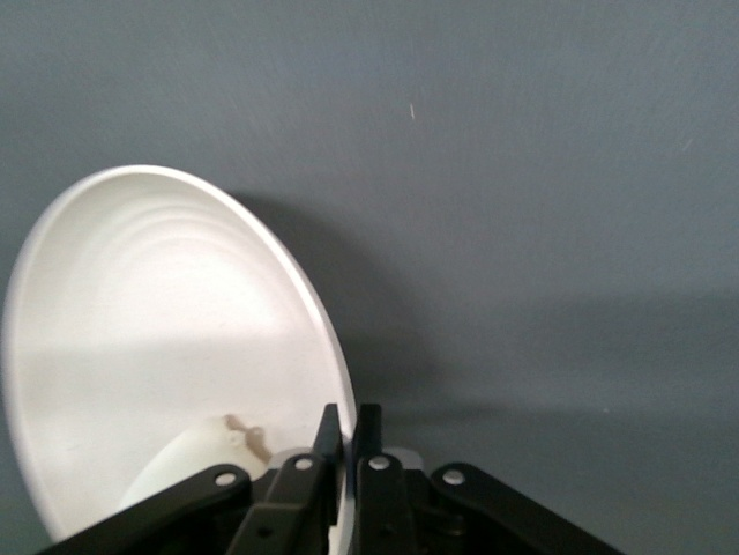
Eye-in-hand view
I want to know how far point (669, 362) is from point (114, 505). (in cm)
=> About 26.3 centimeters apart.
Estimate the distance that separates point (631, 502) and point (629, 378). (in cm)
=> Just about 5.9 centimeters.
Give the depth of point (114, 505) relative to the camera. (in cm)
=> 21.3 centimeters, roughly.
Give me the direct distance from point (695, 331) to point (125, 389). (in cm)
=> My estimate is 26.2 centimeters.
How far away from the viewer does point (629, 378) sit in cm?
=> Its depth is about 19.3 centimeters.
